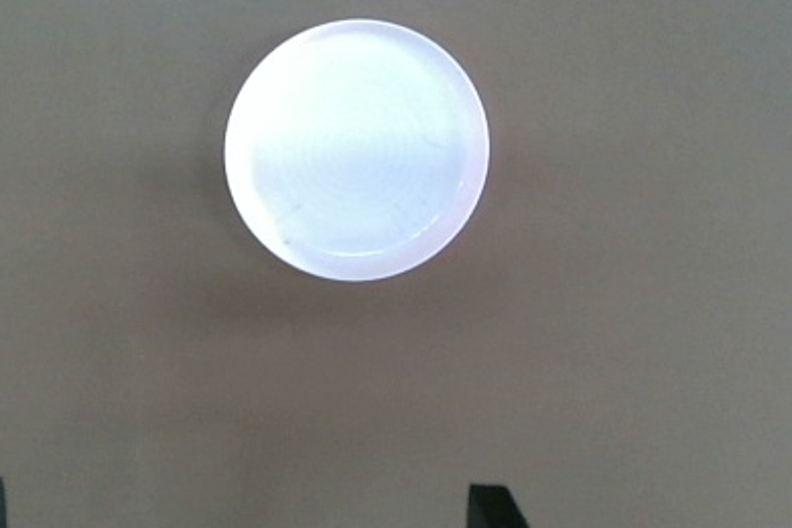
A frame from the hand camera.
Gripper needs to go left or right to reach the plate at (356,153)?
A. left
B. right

B

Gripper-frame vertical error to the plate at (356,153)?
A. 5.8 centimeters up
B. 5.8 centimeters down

A

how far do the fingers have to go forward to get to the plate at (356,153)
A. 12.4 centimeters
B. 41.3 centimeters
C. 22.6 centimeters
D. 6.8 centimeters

B

